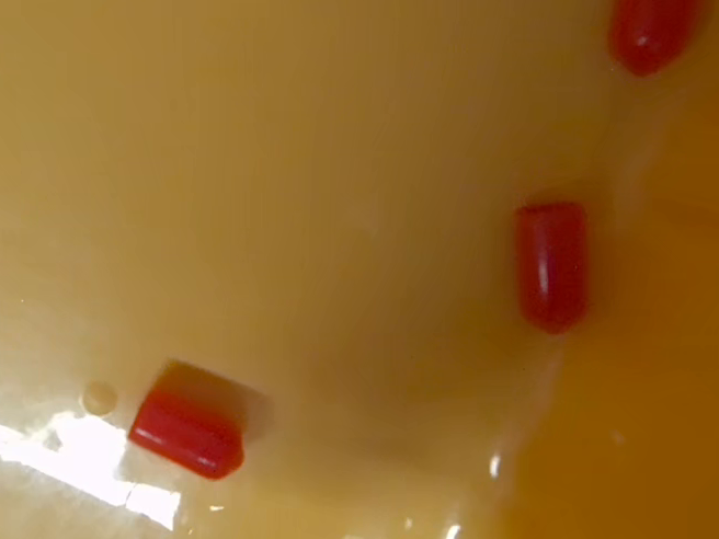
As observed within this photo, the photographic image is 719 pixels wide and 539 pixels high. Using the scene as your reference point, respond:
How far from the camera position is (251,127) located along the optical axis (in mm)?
111

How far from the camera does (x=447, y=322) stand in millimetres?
123

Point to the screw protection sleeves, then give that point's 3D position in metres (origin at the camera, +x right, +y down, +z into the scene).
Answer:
(186, 437), at (-0.029, 0.026, 0.117)

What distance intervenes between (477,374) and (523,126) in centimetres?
3.6

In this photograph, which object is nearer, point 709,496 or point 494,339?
point 709,496

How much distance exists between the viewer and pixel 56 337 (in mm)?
113

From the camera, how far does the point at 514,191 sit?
0.119 metres

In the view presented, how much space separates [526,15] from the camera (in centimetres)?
11.3

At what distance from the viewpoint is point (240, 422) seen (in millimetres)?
122

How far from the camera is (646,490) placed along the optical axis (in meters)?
0.107

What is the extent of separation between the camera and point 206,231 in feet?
0.371

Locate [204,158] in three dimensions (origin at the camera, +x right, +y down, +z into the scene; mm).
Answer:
(-24, -15, 111)

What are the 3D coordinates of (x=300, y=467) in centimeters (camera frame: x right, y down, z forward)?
(-1.1, 3.2, 12.5)

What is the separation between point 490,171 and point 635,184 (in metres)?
0.021

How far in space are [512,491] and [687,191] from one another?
50mm

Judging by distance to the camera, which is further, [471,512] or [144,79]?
[471,512]
